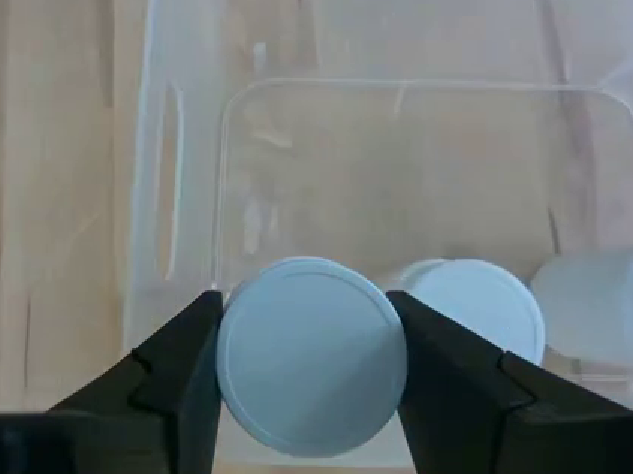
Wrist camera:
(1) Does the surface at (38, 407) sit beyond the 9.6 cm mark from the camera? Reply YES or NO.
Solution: YES
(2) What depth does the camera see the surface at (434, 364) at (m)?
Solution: About 0.080 m.
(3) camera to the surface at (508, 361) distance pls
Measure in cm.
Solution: Roughly 7.4 cm from the viewpoint.
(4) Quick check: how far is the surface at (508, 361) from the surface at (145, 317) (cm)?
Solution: It comes to 14.8 cm.
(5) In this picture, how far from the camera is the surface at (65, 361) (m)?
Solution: About 0.180 m from the camera.
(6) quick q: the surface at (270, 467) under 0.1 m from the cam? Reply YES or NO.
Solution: NO
